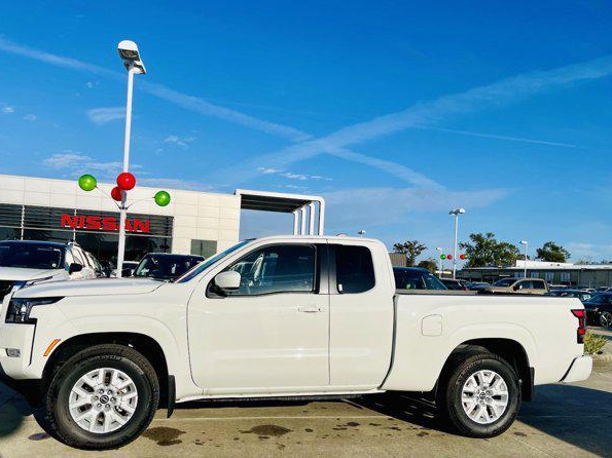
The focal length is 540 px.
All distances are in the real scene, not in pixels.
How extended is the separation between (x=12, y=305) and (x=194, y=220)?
2497 centimetres

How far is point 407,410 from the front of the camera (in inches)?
242

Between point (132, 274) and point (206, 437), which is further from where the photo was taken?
point (132, 274)

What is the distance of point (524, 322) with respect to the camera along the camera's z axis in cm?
534

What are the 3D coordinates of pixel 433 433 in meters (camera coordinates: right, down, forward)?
(1.25, 2.01, 5.27)

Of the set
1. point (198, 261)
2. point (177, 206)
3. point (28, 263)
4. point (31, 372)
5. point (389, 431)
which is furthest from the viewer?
point (177, 206)

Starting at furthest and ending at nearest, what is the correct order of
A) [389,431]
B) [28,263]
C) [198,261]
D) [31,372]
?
[198,261] > [28,263] > [389,431] > [31,372]

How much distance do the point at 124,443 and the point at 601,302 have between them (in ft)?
68.3

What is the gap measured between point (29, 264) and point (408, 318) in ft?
26.1

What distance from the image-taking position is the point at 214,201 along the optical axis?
29589 millimetres

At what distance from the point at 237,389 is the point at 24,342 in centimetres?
182

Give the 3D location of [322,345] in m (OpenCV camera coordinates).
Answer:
(0.15, 1.06, 4.87)

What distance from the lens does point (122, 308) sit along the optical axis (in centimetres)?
457

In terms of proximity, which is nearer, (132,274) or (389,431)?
(389,431)

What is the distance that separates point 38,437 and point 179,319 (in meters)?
1.62

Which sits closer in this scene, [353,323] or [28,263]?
[353,323]

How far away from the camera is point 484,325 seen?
17.2ft

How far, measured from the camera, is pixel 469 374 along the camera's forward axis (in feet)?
17.0

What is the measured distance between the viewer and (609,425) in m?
5.93

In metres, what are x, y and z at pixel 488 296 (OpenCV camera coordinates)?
(1.83, 0.68, 5.42)

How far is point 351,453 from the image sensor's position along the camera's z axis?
15.2ft

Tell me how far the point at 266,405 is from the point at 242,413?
0.46 meters

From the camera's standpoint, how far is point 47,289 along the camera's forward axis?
15.4 ft
